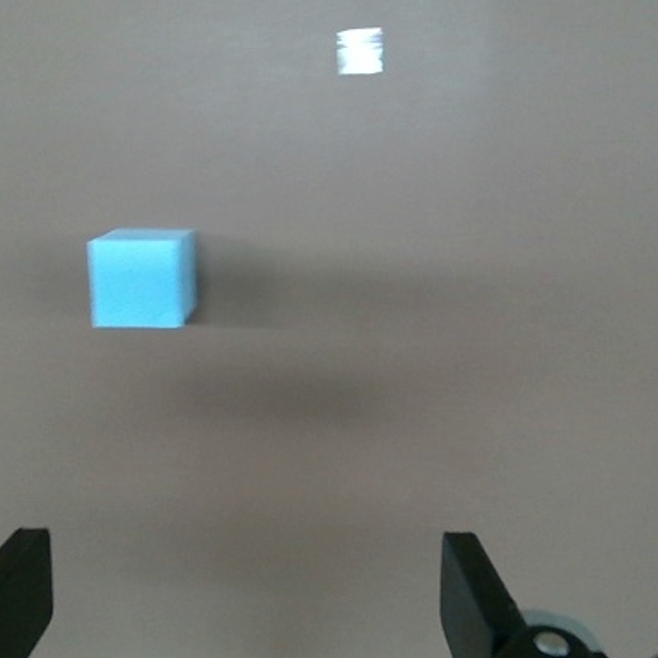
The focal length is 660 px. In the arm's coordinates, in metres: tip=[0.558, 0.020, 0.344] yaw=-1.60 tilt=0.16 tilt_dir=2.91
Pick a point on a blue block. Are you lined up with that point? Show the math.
Blue block: pixel (142, 269)
Going straight down, the gripper lands at: (291, 267)
Offset right in the image ≈ -0.098 m
Offset up in the image ≈ 0.012 m
Image right, in the arm's axes = (cos(yaw), sin(yaw)) = (cos(-1.60), sin(-1.60)) = (-0.029, -1.000)
Image up, in the arm's axes = (-sin(yaw), cos(yaw)) = (1.000, -0.029)
Move = offset right × image right + offset up × image up = -0.098 × (-0.029, -1.000) + 0.012 × (1.000, -0.029) = (0.015, 0.098) m
New position = tip + move = (0.558, 0.020) + (0.015, 0.098) = (0.573, 0.118) m
Distance to move = √(0.015² + 0.098²) = 0.099 m
Lined up (within 0.02 m)? 0.099 ≥ 0.02, so no
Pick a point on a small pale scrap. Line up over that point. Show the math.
Small pale scrap: pixel (359, 43)
Going straight down, the gripper lands at: (291, 267)
Offset right in the image ≈ 0.050 m
Offset up in the image ≈ 0.160 m
Image right, in the arm's axes = (cos(yaw), sin(yaw)) = (cos(-1.60), sin(-1.60)) = (-0.029, -1.000)
Image up, in the arm's axes = (-sin(yaw), cos(yaw)) = (1.000, -0.029)
Move = offset right × image right + offset up × image up = 0.050 × (-0.029, -1.000) + 0.160 × (1.000, -0.029) = (0.159, -0.055) m
New position = tip + move = (0.558, 0.020) + (0.159, -0.055) = (0.717, -0.035) m
Distance to move = √(0.159² + (-0.055)²) = 0.168 m
Already lined up (within 0.02 m)? 0.168 ≥ 0.02, so no
